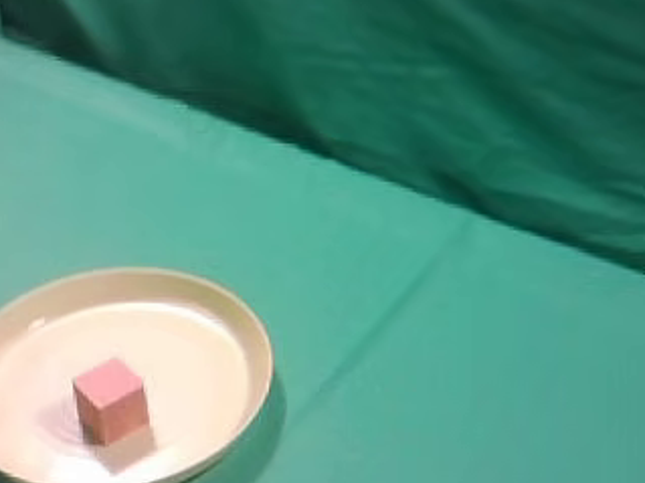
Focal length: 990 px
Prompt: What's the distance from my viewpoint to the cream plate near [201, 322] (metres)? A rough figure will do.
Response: 0.64 metres, roughly.

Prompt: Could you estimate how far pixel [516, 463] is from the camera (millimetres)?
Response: Roughly 549 millimetres from the viewpoint.

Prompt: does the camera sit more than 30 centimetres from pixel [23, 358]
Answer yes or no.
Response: Yes

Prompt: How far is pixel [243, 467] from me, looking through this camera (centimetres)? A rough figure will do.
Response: It's about 55 centimetres away.

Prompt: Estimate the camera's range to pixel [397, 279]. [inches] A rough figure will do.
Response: Looks like 26 inches.

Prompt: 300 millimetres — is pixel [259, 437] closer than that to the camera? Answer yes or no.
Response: No

